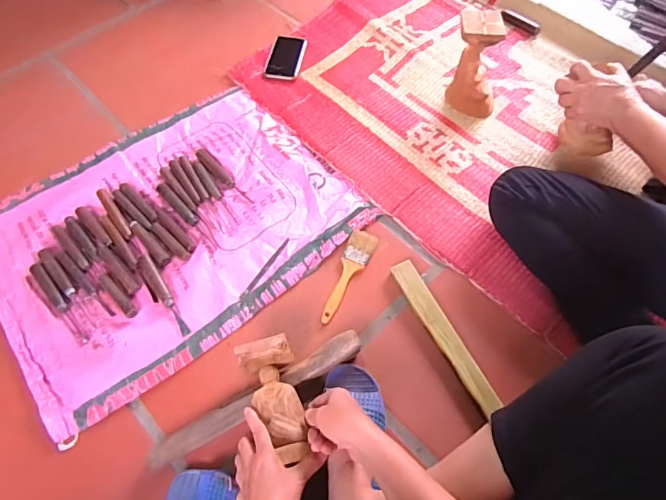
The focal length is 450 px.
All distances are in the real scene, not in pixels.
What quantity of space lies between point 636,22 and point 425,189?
0.733m

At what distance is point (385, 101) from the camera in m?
0.983

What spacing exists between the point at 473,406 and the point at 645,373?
0.294 metres

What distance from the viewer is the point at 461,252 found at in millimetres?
804

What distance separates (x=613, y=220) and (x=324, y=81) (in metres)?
0.653

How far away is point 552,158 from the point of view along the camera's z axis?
3.004 feet

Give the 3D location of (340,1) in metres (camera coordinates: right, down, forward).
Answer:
(0.019, -0.641, 1.171)

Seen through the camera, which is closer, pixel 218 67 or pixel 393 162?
pixel 393 162

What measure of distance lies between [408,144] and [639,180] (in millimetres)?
446

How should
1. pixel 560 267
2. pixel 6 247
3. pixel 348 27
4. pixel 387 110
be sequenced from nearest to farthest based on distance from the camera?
1. pixel 560 267
2. pixel 6 247
3. pixel 387 110
4. pixel 348 27

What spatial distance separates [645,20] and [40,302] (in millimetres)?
1432

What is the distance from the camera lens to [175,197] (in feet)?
2.827

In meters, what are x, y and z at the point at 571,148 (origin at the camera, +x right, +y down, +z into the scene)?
(0.484, -0.205, 0.918)

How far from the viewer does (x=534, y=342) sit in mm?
712

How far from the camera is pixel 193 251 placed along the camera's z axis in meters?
0.809

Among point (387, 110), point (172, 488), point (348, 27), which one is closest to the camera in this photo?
point (172, 488)

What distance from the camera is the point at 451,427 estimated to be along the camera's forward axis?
659 millimetres

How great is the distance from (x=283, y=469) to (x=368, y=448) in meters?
0.106

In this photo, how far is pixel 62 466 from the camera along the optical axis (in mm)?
633

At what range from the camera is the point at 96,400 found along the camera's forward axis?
668 mm

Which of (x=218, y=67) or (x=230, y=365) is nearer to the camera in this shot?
(x=230, y=365)

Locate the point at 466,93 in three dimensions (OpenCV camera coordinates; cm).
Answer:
(28.1, -32.9, 95.2)

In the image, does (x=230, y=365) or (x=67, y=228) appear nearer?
(x=230, y=365)
